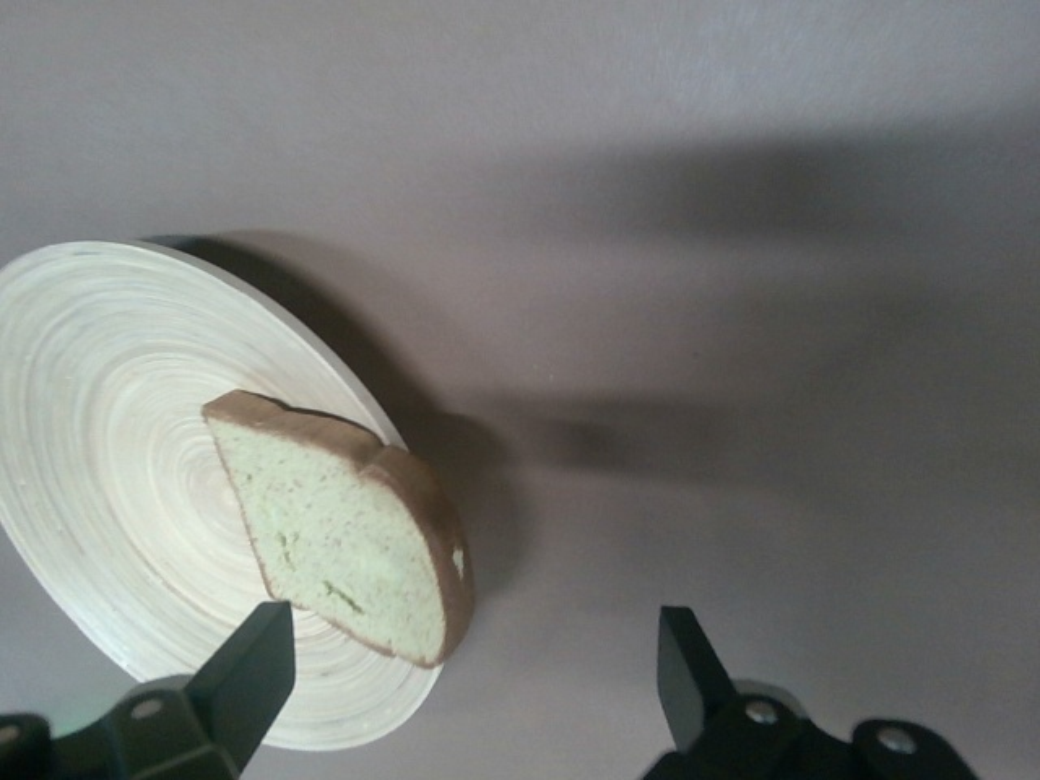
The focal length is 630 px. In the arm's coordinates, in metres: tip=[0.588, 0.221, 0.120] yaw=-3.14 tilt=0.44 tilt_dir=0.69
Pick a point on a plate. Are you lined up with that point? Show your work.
Plate: pixel (121, 333)
Spot straight below the gripper: (591, 431)
Error right in the image ≈ -0.236 m
Error up in the image ≈ 0.027 m
Image right, in the arm's axes = (cos(yaw), sin(yaw)) = (cos(-3.14), sin(-3.14)) = (-1.000, -0.002)
Image up, in the arm's axes = (-sin(yaw), cos(yaw)) = (0.002, -1.000)
Move = error right * image right + error up * image up = -0.236 * (-1.000, -0.002) + 0.027 * (0.002, -1.000) = (0.236, -0.027) m
Goal = tip + move = (0.588, 0.221) + (0.236, -0.027) = (0.824, 0.194) m
Distance to move = sqrt(0.236^2 + (-0.027)^2) = 0.238 m
Lined up (within 0.02 m)? 0.238 >= 0.02, so no
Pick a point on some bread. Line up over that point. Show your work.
Bread: pixel (351, 520)
Spot straight below the gripper: (591, 431)
Error right in the image ≈ -0.087 m
Error up in the image ≈ -0.030 m
Image right, in the arm's axes = (cos(yaw), sin(yaw)) = (cos(-3.14), sin(-3.14)) = (-1.000, -0.002)
Image up, in the arm's axes = (-sin(yaw), cos(yaw)) = (0.002, -1.000)
Move = error right * image right + error up * image up = -0.087 * (-1.000, -0.002) + (-0.030) * (0.002, -1.000) = (0.087, 0.030) m
Goal = tip + move = (0.588, 0.221) + (0.087, 0.030) = (0.675, 0.251) m
Distance to move = sqrt(0.087^2 + 0.030^2) = 0.092 m
Lined up to begin with (within 0.02 m)? 0.092 >= 0.02, so no
